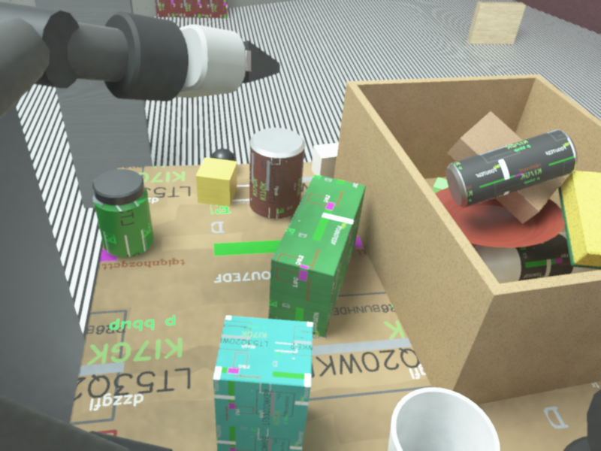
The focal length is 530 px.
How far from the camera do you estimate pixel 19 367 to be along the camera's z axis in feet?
2.365

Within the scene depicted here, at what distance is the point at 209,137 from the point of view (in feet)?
7.547

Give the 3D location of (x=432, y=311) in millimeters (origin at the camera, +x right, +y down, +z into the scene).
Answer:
(134, 87, 540)

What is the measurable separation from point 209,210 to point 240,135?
1.621 metres

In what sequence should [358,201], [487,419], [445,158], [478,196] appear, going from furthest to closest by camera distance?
1. [445,158]
2. [358,201]
3. [478,196]
4. [487,419]

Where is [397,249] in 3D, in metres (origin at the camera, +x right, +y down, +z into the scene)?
(0.111, 0.028, 0.610)

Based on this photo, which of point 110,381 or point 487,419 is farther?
point 110,381

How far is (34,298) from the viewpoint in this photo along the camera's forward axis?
2.594ft

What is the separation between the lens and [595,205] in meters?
0.581

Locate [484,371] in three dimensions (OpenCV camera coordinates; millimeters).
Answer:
(175, 139, 505)

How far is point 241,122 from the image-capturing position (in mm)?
2426

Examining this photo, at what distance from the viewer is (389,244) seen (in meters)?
0.633

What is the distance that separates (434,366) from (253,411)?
0.212 m

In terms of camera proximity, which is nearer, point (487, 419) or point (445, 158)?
point (487, 419)

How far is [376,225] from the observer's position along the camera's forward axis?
26.36 inches

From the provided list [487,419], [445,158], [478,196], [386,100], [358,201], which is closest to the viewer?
[487,419]

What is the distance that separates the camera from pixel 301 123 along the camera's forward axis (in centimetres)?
245.5

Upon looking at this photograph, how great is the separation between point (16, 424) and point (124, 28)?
1.070 ft

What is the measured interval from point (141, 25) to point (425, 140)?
49.8 cm

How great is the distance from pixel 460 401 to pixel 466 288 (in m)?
0.100

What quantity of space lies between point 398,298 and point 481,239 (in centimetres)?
11.9

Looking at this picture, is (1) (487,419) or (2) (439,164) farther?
(2) (439,164)

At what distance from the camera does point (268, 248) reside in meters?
0.707
